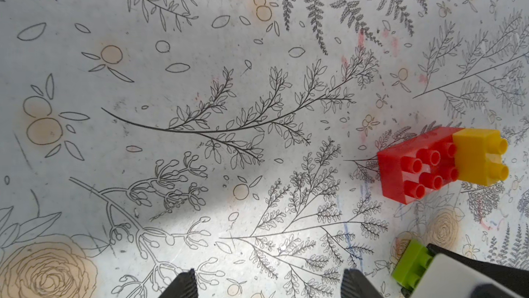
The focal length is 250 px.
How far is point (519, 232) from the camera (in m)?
0.243
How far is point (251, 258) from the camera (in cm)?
14.7
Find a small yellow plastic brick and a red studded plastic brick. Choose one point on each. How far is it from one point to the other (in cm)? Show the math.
Small yellow plastic brick: pixel (482, 147), depth ≈ 15.4 cm
Red studded plastic brick: pixel (416, 165), depth ≈ 15.7 cm
Difference in the image plane ≈ 4.1 cm
Depth difference = 15.7 − 15.4 = 0.3 cm
Total distance = √(difference in the image plane² + depth difference²) = √(4.1² + 0.3²) = 4.1 cm
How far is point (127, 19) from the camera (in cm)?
11.5
